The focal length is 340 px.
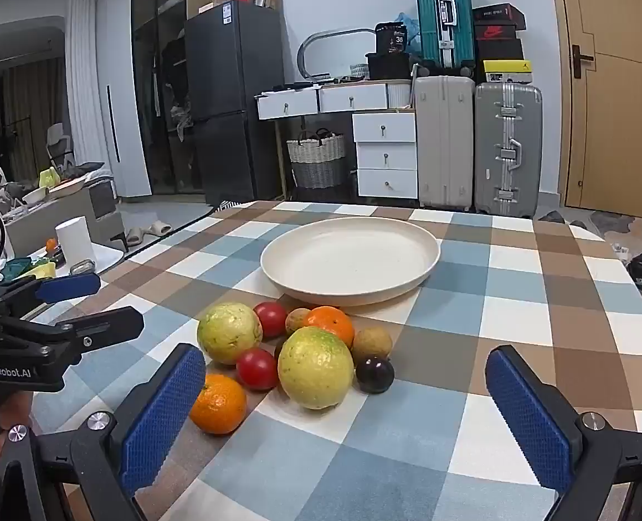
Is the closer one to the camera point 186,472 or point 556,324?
point 186,472

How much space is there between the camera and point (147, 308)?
1.239 feet

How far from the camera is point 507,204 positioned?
195.8cm

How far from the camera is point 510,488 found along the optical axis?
5.65 inches

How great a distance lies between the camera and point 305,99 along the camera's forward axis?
2255 mm

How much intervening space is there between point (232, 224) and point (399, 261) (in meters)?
0.341

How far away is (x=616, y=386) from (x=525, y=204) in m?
2.104

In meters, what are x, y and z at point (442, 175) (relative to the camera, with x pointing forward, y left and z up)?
(2.087, -0.797, 0.565)

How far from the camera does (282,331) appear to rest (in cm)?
30.4

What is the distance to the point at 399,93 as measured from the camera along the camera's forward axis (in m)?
2.005

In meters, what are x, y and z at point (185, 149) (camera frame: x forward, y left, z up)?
(3.349, 1.483, 1.191)

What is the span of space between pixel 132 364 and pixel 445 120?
2129 mm

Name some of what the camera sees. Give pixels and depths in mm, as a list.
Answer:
- round matte cream plate (350,260): 437 mm
- checked cloth (385,482): 168 mm

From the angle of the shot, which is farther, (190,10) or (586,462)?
(190,10)

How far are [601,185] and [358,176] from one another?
2137 mm

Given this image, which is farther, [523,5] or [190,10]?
[190,10]

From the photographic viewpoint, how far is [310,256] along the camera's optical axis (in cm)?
45.8

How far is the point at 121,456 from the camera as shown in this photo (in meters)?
0.059
